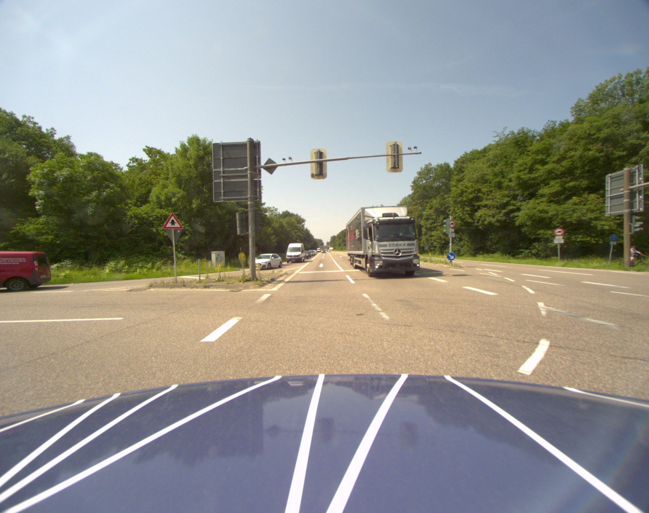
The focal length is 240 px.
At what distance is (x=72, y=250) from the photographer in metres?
17.8

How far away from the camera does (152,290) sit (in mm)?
10586

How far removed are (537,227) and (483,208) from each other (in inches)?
345

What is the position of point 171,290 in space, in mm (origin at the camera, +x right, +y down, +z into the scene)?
(-6582, 1436, 10514)

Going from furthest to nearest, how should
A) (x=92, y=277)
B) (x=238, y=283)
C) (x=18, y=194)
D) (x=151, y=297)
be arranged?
1. (x=18, y=194)
2. (x=92, y=277)
3. (x=238, y=283)
4. (x=151, y=297)

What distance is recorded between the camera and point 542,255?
2949cm

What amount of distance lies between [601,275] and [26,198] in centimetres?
4030

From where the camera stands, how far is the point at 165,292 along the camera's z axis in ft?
34.0

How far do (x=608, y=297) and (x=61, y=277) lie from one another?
84.9 feet

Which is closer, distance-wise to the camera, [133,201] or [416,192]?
[133,201]

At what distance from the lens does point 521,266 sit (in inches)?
779

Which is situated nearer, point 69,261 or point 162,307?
point 162,307

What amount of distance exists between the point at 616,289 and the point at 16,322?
60.2 feet

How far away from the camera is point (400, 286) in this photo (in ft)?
33.1

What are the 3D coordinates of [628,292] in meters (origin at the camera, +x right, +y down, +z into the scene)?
(9.99, 1.19, 8.16)

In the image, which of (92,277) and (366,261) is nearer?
(366,261)

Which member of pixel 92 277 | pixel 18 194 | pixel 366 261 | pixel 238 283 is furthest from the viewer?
pixel 18 194

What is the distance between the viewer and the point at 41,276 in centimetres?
1112

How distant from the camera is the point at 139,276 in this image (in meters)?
16.4

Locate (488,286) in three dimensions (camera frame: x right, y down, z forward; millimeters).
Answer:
(6278, 1149, 9441)

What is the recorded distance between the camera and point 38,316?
21.9 feet

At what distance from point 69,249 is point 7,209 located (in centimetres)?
674

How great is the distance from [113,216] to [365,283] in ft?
68.3
